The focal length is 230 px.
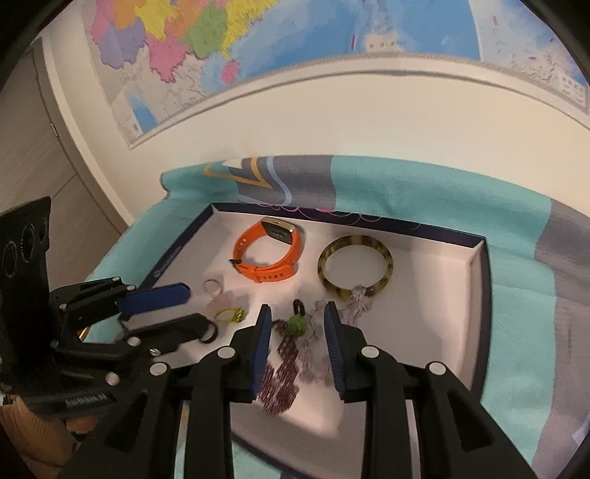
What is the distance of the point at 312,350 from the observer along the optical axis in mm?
145

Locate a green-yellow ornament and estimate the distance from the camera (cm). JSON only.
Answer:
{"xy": [231, 314], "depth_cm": 18.4}

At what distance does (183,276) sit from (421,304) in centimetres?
22.8

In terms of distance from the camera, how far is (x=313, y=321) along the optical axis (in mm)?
158

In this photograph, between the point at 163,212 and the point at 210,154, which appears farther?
the point at 163,212

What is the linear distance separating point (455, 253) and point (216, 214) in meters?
0.266

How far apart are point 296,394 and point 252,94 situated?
31.3 cm

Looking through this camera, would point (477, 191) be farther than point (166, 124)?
No

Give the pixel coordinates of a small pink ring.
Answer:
[213,286]

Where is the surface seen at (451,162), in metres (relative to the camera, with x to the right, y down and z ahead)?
(0.153, -0.092, 0.171)

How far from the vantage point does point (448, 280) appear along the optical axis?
148 millimetres

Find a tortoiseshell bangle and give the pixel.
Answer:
(355,266)

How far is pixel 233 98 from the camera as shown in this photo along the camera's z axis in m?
0.241

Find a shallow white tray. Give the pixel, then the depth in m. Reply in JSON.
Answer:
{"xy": [424, 332], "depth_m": 0.131}

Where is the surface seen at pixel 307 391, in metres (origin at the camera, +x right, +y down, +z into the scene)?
(0.007, 0.089, 0.128)

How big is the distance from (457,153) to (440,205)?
57 millimetres

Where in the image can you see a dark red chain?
[282, 372]

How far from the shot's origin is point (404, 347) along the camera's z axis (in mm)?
129

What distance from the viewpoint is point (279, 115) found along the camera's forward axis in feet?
0.775

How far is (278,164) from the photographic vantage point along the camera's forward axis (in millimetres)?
272

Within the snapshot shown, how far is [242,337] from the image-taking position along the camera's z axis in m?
0.091

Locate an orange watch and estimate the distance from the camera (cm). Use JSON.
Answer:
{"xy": [269, 254], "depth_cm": 21.9}

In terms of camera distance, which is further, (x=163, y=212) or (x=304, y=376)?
(x=163, y=212)
